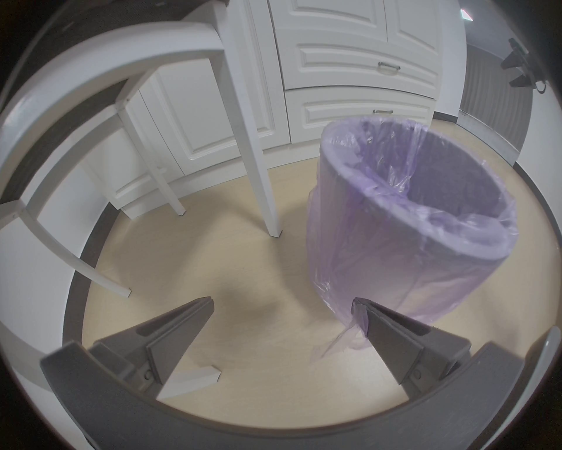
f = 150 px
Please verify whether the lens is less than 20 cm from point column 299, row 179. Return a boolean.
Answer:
false
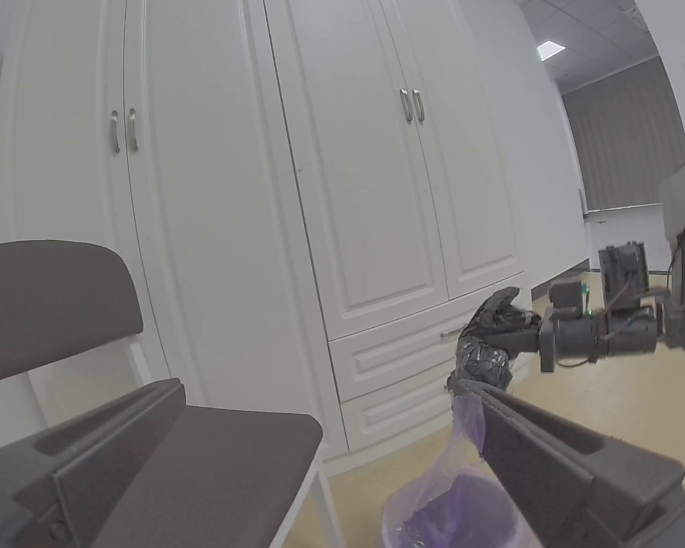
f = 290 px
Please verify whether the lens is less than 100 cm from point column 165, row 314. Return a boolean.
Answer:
true
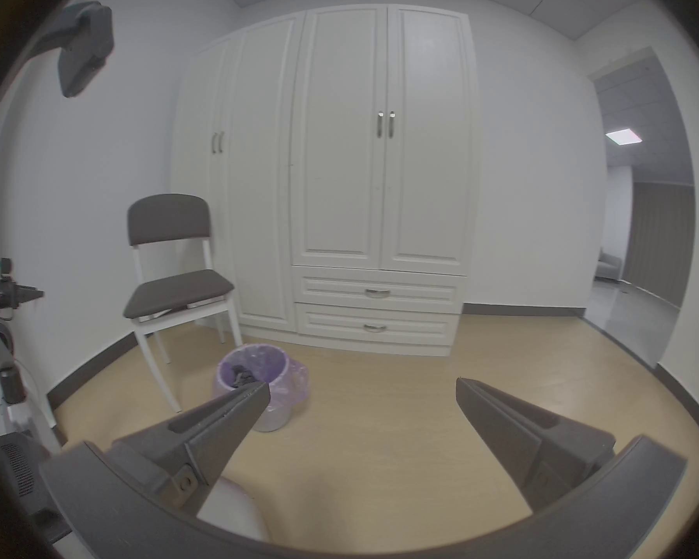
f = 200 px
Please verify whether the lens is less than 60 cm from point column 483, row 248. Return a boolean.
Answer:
false
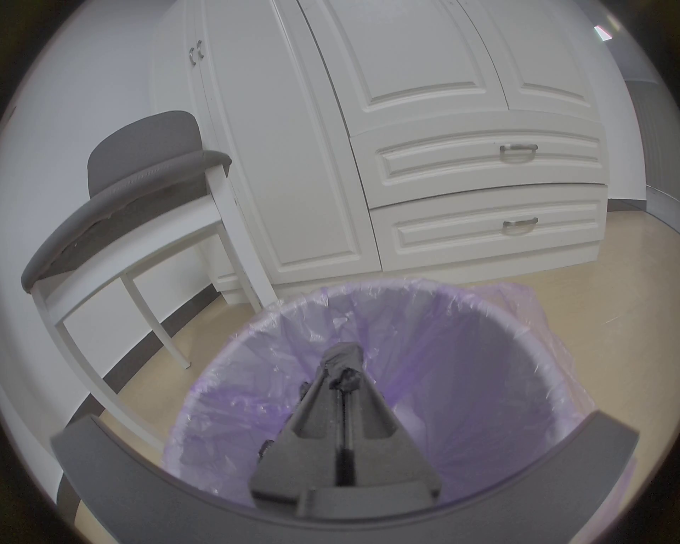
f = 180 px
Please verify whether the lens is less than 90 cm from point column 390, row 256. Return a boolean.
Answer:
true
